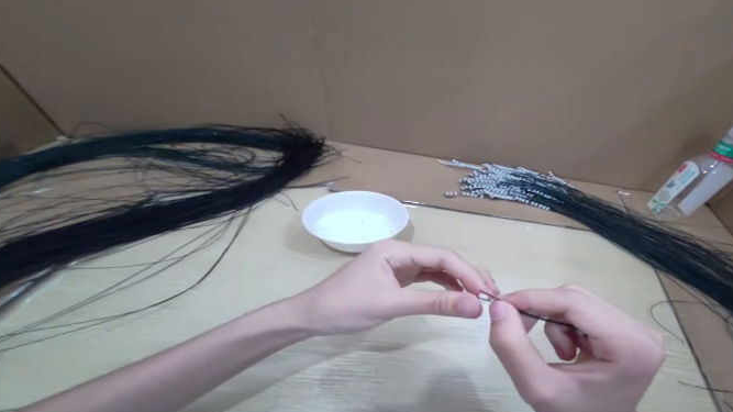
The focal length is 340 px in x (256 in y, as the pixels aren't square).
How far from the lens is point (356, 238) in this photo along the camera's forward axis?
409 mm

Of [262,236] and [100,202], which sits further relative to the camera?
[100,202]

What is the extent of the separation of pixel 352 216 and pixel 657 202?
1.613 ft

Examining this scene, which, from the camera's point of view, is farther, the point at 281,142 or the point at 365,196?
the point at 281,142

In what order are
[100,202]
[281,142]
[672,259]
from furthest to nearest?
[281,142]
[100,202]
[672,259]

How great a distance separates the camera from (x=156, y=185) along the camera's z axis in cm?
54.1

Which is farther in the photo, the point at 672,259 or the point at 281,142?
the point at 281,142

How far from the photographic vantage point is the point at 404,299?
201 millimetres

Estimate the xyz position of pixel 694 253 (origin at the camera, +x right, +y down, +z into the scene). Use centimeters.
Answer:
(47.4, 8.8, 39.1)

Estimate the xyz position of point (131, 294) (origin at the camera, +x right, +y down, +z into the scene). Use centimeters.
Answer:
(-21.5, 11.6, 39.9)

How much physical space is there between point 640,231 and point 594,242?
9.4cm

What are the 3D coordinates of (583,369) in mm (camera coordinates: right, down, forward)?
(98, 102, 132)

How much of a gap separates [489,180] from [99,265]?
19.02 inches

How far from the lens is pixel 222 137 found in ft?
2.106

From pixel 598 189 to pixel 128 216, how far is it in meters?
0.691

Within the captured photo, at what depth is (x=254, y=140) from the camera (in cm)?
63.8

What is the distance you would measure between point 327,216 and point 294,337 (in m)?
0.220

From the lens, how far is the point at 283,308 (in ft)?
0.740

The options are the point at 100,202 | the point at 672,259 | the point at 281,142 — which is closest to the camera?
the point at 672,259

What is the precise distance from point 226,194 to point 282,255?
0.496 feet

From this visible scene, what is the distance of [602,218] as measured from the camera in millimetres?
469

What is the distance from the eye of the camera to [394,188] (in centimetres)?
54.6

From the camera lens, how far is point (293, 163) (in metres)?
0.588
